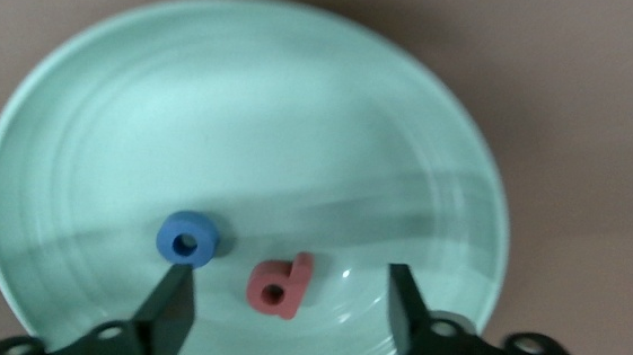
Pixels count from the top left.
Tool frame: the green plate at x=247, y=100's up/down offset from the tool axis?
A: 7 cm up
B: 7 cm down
A
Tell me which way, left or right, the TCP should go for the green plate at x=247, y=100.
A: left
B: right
A
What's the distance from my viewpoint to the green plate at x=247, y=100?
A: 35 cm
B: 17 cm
B
